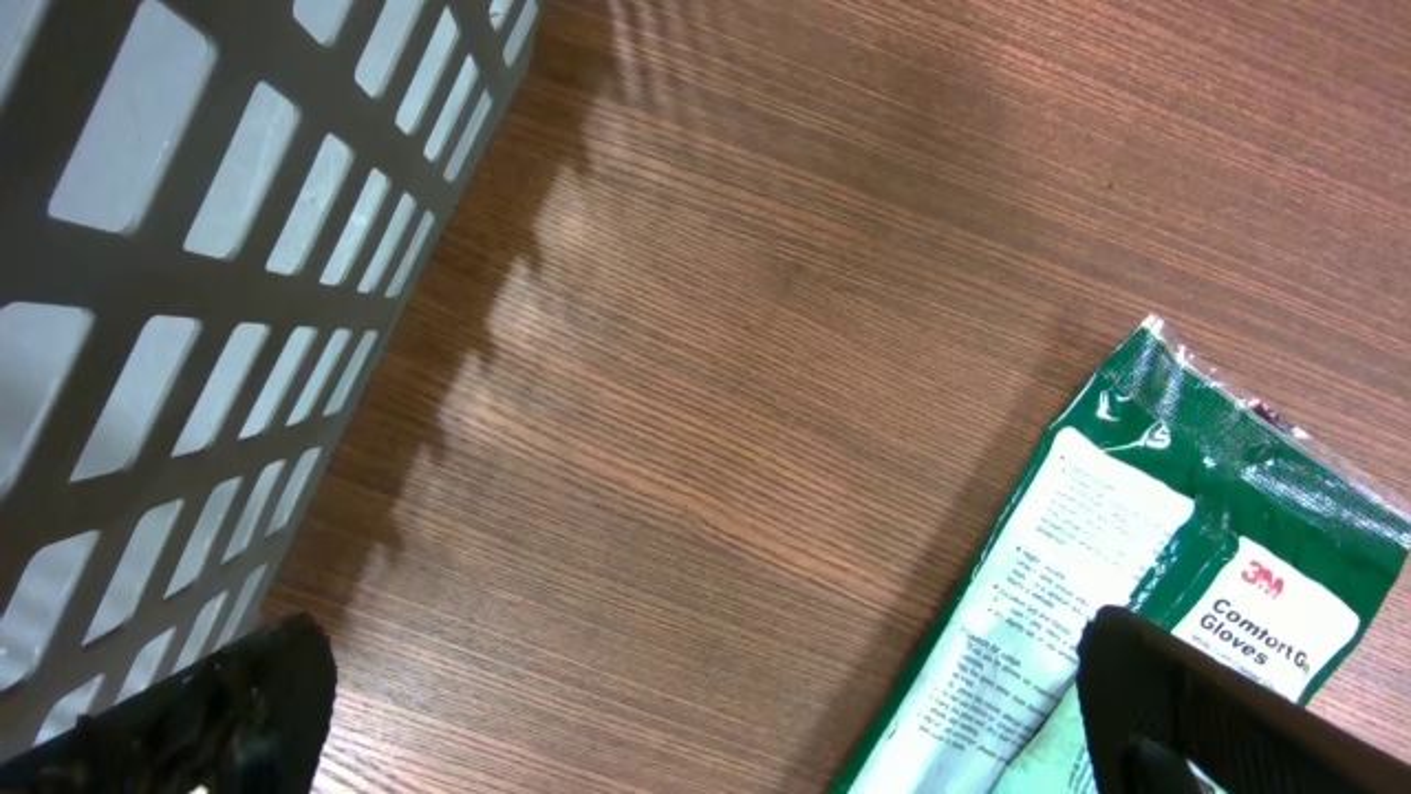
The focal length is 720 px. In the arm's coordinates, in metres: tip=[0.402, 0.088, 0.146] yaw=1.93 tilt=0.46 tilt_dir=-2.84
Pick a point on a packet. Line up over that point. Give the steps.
Packet: at (1187, 517)
Where the gripper would land: (693, 497)
Gap right in the picture ≈ 0.170 m
Gap up in the picture ≈ -0.004 m
Picture right, in the arm's axes = (cos(yaw), sin(yaw)) = (cos(1.93), sin(1.93)) = (-0.352, 0.936)
Picture up, in the arm's axes = (-sin(yaw), cos(yaw)) = (-0.936, -0.352)
Move = gap right * picture right + gap up * picture up = 0.170 * (-0.352, 0.936) + (-0.004) * (-0.936, -0.352) = (-0.056, 0.161) m
Target = tip + move = (0.402, 0.088) + (-0.056, 0.161) = (0.346, 0.249) m
Distance to move = sqrt((-0.056)^2 + 0.161^2) = 0.170 m
Already lined up (within 0.02 m)? 0.170 >= 0.02, so no
